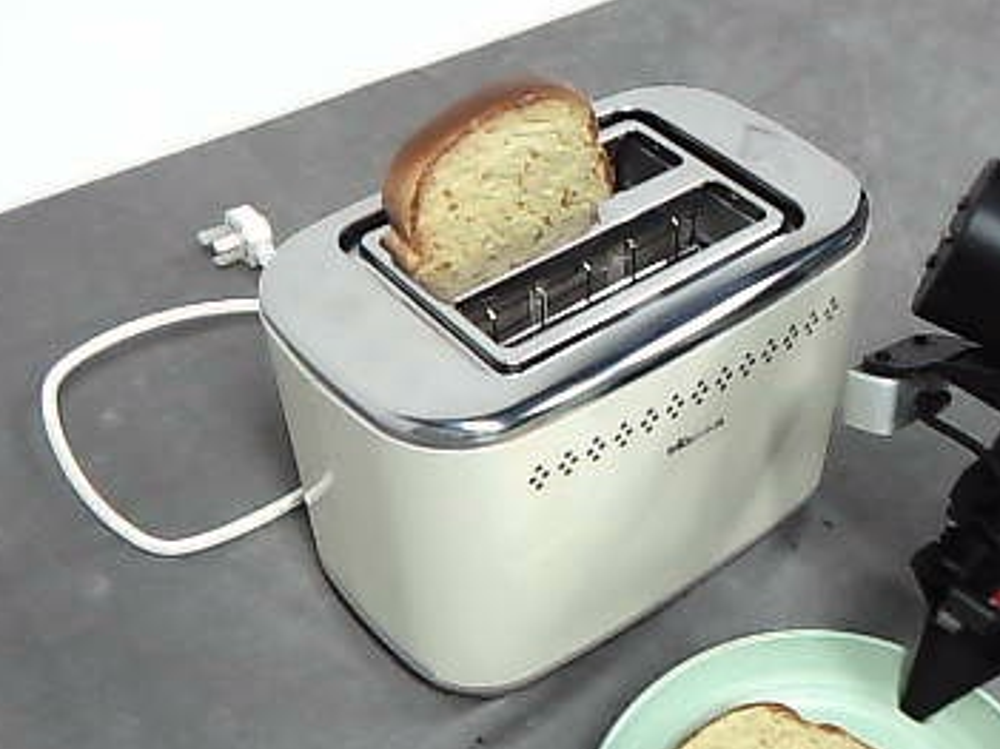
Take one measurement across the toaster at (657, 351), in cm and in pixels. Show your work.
Physical span ≈ 25.9 cm
Endpoints: (306, 499), (860, 267)
Apparent span = √((860 - 306)² + (499 - 267)²) = 601 px
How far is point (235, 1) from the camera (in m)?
0.866
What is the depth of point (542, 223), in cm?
54.3
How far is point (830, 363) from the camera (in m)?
0.577
